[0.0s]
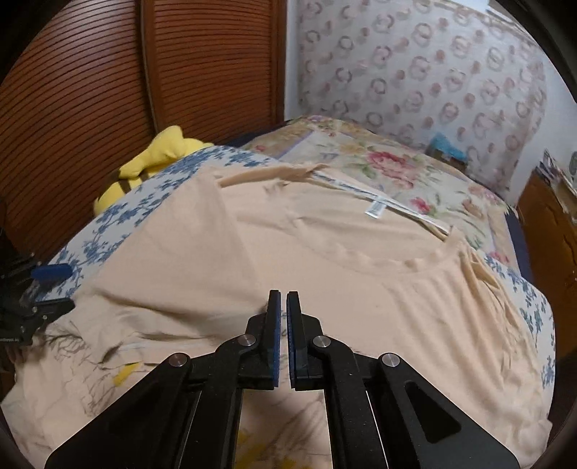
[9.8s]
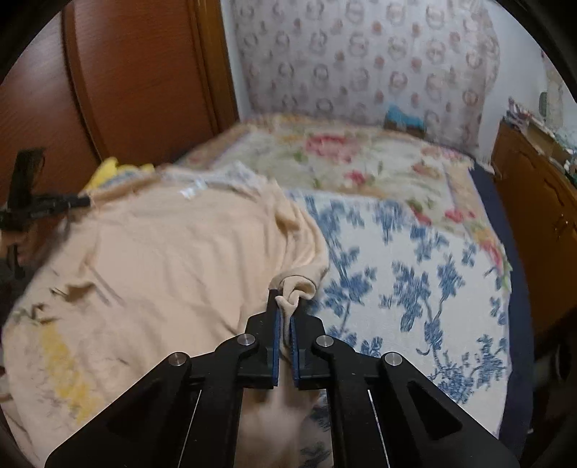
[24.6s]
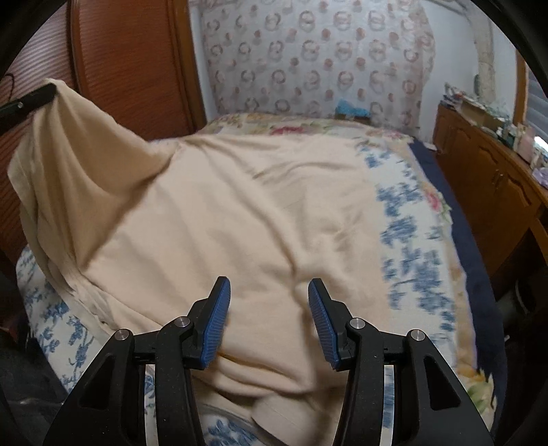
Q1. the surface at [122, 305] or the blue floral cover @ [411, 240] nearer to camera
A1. The surface at [122, 305]

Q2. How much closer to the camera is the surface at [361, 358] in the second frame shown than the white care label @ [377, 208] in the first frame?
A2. 17.4cm

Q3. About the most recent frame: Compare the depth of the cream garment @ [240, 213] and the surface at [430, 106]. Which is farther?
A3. The surface at [430, 106]

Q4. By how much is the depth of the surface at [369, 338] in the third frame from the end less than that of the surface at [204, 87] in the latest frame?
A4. 174.6cm

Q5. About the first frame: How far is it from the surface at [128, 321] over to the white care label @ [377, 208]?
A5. Approx. 28.1cm

